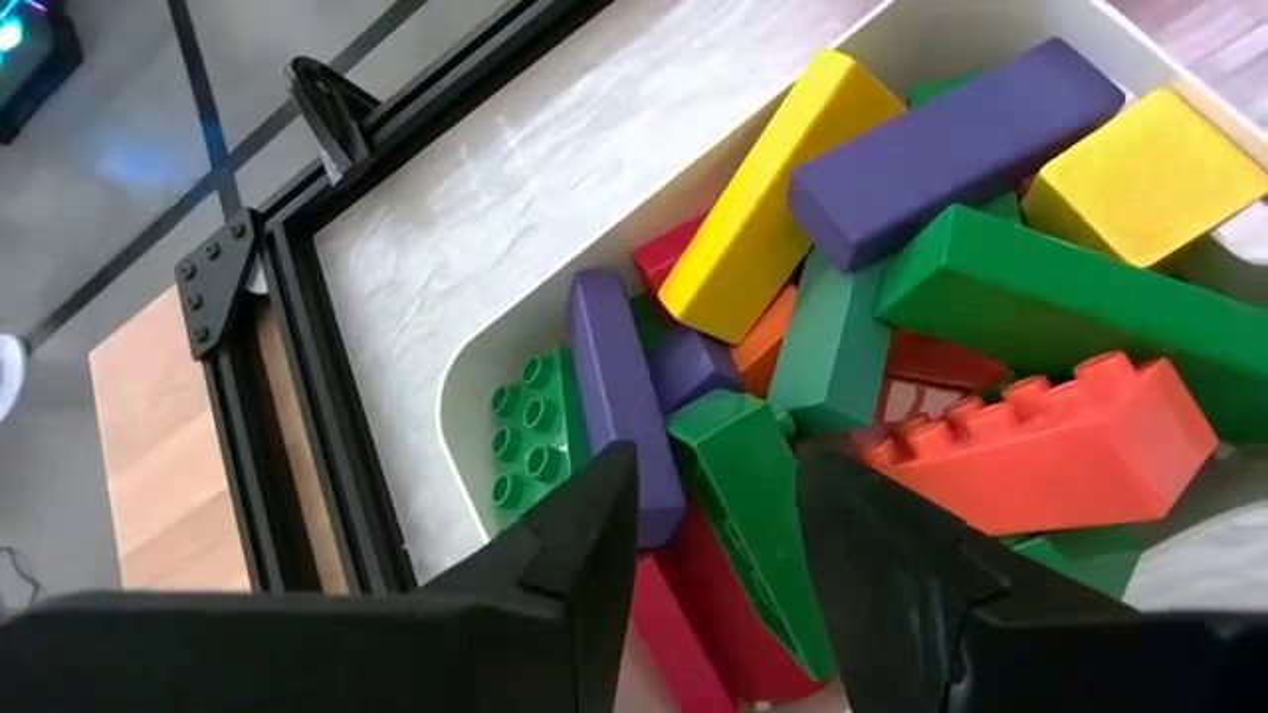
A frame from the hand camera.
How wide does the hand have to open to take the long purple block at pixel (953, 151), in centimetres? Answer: approximately 2.7 cm
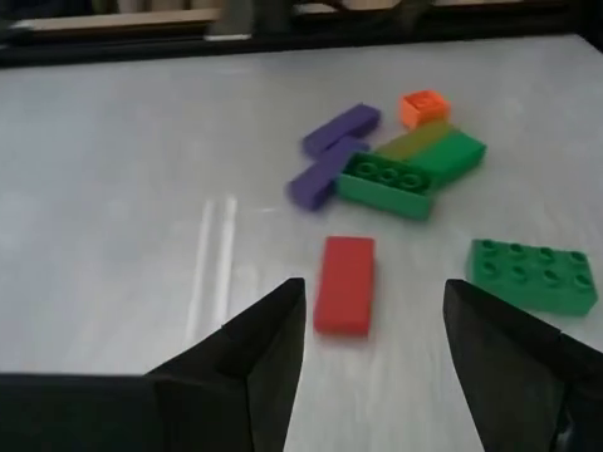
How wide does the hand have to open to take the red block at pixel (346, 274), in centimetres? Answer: approximately 3.0 cm
